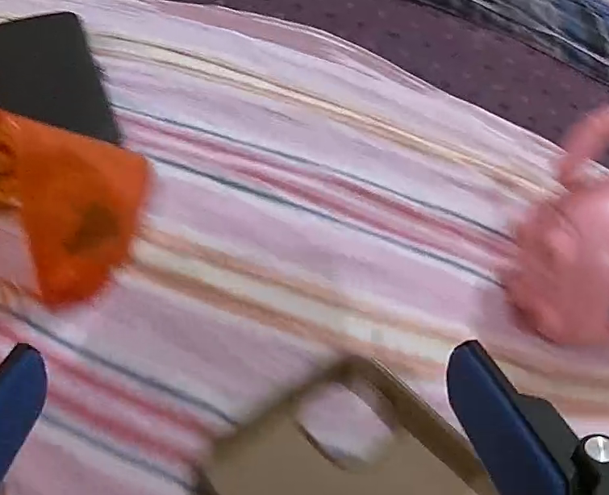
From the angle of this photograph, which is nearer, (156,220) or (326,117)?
(156,220)

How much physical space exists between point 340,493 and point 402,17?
670 mm

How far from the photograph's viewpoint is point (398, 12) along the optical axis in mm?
657

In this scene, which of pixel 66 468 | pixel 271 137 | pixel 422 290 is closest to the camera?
pixel 66 468

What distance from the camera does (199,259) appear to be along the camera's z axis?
0.20 m

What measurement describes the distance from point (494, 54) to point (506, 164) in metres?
0.47

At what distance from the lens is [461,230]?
239 mm

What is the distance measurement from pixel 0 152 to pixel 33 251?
0.134 ft

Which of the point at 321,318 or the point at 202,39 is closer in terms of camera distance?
the point at 321,318

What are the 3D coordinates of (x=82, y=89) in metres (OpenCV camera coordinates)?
(-0.116, -0.082, 0.233)

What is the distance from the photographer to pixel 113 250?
17.2 cm

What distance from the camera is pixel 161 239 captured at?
20.0 cm

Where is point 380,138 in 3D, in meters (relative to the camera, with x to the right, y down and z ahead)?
(0.043, -0.059, 0.268)

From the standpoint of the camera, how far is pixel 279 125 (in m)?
0.26

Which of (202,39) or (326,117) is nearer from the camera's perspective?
(326,117)

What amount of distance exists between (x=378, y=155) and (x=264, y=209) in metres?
0.07

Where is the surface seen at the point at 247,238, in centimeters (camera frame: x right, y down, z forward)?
(-2.4, -0.4, 20.9)

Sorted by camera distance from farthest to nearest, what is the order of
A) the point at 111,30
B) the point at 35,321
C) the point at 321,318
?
1. the point at 111,30
2. the point at 321,318
3. the point at 35,321

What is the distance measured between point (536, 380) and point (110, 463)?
0.17 meters

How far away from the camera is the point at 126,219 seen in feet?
0.57

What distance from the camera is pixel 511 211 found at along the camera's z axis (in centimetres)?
25.5

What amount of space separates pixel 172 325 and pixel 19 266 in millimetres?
67

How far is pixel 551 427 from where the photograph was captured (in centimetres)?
8.0
